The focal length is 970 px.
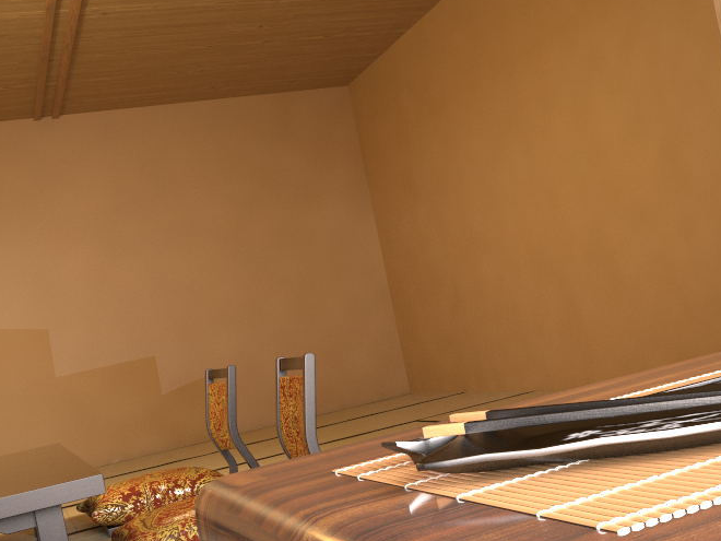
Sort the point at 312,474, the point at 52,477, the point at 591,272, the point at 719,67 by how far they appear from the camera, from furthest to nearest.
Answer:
1. the point at 591,272
2. the point at 719,67
3. the point at 52,477
4. the point at 312,474

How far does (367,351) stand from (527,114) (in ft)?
9.02

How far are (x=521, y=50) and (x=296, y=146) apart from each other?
8.53ft

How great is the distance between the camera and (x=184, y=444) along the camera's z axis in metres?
7.01

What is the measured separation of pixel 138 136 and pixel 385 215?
1933 millimetres

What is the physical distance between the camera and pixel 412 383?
7.60 meters

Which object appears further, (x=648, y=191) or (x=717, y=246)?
(x=648, y=191)

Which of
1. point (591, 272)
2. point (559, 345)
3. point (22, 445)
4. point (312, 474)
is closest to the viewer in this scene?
point (312, 474)

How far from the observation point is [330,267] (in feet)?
24.9

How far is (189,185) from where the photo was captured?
7.28 metres

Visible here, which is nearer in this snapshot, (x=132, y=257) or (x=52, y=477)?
(x=52, y=477)

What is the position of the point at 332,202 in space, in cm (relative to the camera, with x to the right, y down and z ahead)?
(-22, -53, 765)

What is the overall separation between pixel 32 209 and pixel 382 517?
687cm

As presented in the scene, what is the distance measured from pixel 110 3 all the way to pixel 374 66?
254 cm

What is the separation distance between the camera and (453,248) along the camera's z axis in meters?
6.56

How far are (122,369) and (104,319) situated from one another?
0.38 m

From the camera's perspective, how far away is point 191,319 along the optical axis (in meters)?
7.15

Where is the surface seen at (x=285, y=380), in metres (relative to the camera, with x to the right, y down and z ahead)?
(-0.25, 0.36, 3.17)

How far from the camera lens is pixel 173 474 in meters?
3.84

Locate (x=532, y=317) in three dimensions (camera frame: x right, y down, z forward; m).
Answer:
(1.03, 0.28, 5.75)

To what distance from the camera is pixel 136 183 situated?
23.4 ft

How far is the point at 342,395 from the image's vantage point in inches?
294
